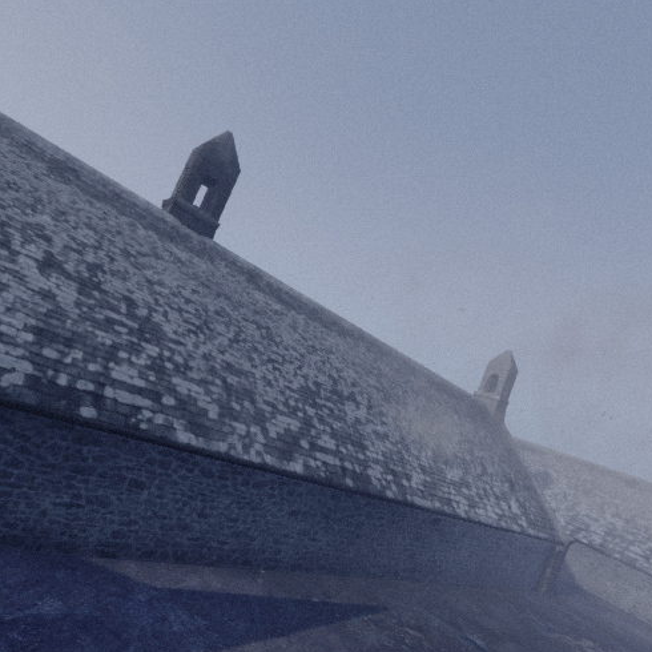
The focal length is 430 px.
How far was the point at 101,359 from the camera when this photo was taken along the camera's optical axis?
376 inches

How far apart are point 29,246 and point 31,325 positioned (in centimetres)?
247

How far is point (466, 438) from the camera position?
22428 millimetres

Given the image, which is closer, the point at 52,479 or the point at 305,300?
the point at 52,479

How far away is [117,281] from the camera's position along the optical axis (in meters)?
11.6

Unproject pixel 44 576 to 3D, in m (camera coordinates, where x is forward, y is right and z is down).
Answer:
(7.58, -5.32, 4.75)

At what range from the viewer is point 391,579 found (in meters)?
15.0

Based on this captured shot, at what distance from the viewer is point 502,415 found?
1124 inches

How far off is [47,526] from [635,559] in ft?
114

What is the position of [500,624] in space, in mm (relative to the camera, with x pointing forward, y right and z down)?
(14922, 6408, 10998)

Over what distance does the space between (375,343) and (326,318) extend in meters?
3.55

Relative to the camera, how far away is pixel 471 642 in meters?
12.4

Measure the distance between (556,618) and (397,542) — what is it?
10.4 m

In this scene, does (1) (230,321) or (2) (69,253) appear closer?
(2) (69,253)

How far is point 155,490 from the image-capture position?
9.52 metres

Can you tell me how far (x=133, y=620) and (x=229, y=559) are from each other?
372 centimetres

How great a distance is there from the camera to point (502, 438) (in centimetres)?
2675

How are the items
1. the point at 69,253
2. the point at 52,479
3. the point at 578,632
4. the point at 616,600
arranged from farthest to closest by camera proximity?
1. the point at 616,600
2. the point at 578,632
3. the point at 69,253
4. the point at 52,479

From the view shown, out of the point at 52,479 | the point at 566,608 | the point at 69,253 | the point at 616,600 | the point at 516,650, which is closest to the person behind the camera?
the point at 52,479

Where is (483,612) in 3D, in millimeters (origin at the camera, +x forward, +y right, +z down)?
(15430, 5962, 10903)

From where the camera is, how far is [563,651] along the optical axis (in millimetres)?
14808

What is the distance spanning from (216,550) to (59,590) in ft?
12.9

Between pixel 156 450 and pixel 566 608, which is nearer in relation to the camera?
pixel 156 450
